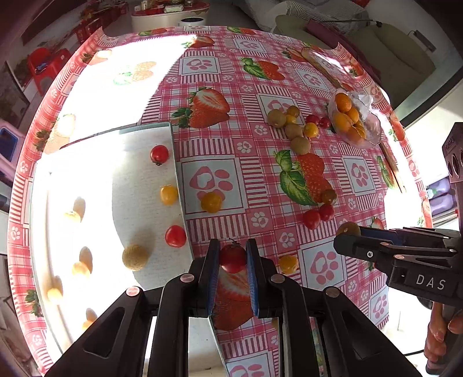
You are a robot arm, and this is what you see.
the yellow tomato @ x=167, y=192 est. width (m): 0.019
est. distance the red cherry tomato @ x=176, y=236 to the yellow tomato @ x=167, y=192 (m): 0.043
